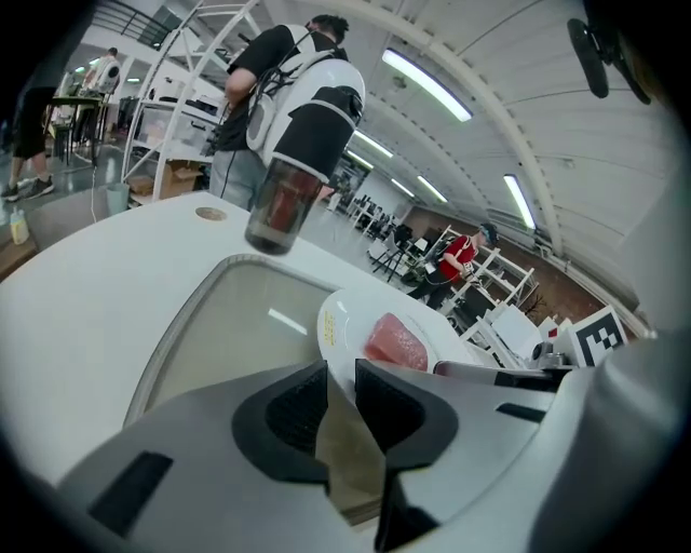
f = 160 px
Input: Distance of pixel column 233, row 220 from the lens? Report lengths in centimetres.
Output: 26.1 cm
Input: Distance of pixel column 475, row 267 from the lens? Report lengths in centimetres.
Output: 325.6 cm
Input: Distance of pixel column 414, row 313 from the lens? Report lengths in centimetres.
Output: 37.9 cm
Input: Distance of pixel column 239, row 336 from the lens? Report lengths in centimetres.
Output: 11.9 cm
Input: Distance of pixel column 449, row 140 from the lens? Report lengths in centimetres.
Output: 219.4 cm
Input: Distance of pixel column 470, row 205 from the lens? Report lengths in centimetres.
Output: 368.0 cm
